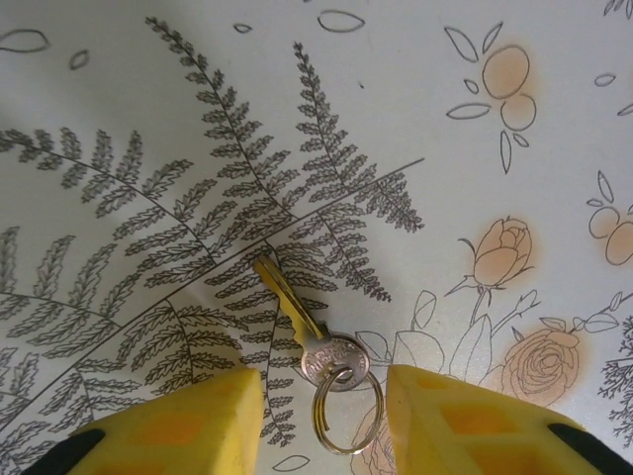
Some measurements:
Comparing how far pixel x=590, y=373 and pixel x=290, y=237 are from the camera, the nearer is pixel x=290, y=237.
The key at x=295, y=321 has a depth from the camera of 9.1 centimetres.
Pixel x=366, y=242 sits 9.2 centimetres from the camera.
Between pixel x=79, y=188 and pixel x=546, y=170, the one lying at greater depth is pixel x=546, y=170.
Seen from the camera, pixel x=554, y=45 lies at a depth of 9.1 centimetres.
